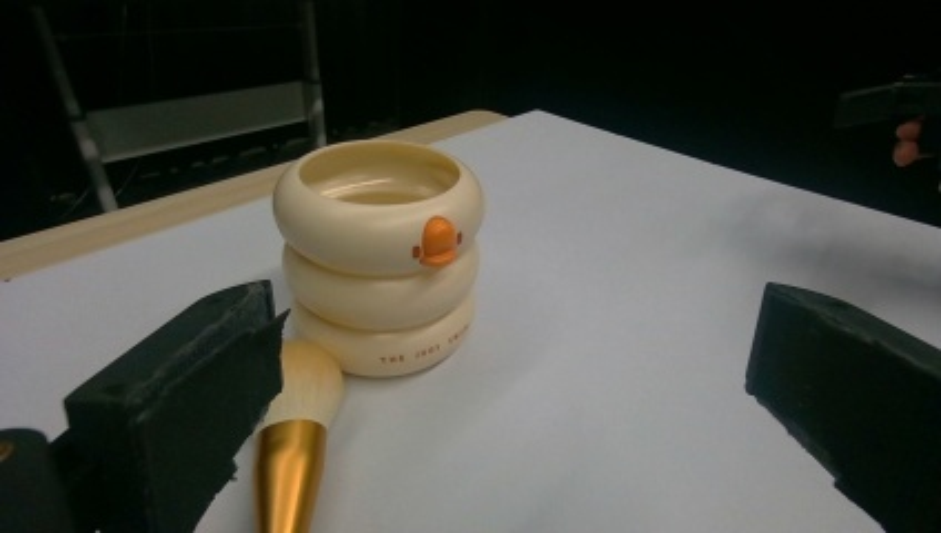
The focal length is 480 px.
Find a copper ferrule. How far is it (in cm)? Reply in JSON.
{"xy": [291, 440], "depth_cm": 19.5}
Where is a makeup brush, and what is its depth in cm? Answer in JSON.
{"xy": [305, 405], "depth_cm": 20.7}
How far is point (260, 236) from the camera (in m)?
0.361
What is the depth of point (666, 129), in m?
0.797
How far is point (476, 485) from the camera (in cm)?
21.2
